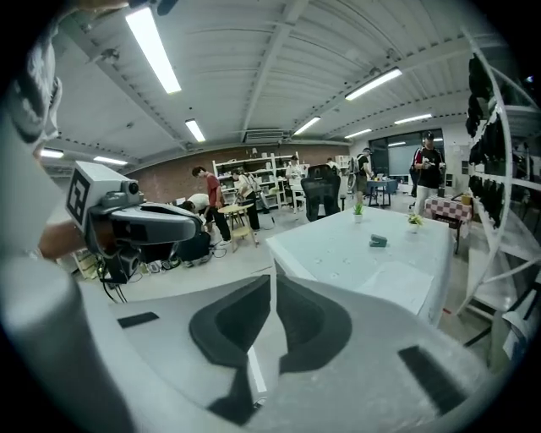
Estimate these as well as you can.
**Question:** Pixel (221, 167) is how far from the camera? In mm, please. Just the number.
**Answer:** 4136

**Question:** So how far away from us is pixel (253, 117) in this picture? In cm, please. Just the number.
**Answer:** 314.2

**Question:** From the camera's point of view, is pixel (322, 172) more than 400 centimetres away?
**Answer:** no

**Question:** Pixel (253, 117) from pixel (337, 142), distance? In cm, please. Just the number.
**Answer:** 408.5

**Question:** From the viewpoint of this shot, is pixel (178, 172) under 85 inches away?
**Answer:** no

